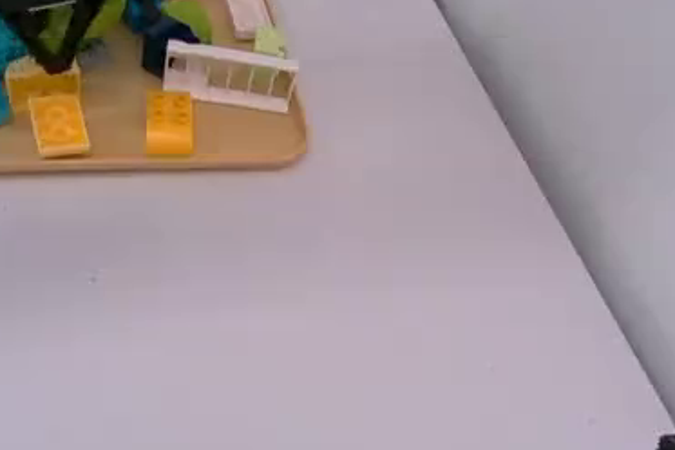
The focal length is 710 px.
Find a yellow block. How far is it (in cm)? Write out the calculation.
Location: (167, 107)
Edges: (147, 122), (192, 122)
Span in the image = 192 − 147 = 45 px
Real span ≈ 3.1 cm
Distance = focal length × real span ÷ span in the image = 710 × 3.1 ÷ 45 = 48.9 cm
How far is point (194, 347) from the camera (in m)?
0.413
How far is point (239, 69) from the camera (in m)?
0.525
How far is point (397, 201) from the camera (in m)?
0.522
